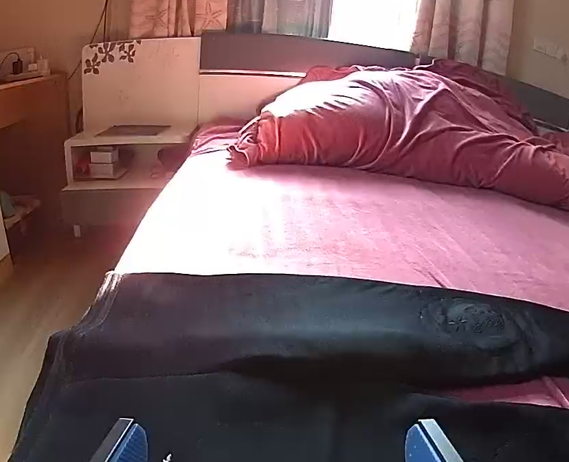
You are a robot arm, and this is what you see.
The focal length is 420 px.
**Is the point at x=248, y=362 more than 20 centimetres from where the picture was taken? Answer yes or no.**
Yes.

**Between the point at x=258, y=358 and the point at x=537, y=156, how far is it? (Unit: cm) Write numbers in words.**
One hundred twenty-one centimetres.

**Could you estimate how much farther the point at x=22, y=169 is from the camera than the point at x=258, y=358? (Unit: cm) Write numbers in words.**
One hundred forty-eight centimetres.

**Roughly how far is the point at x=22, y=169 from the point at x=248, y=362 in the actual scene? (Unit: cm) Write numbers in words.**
Two hundred one centimetres.

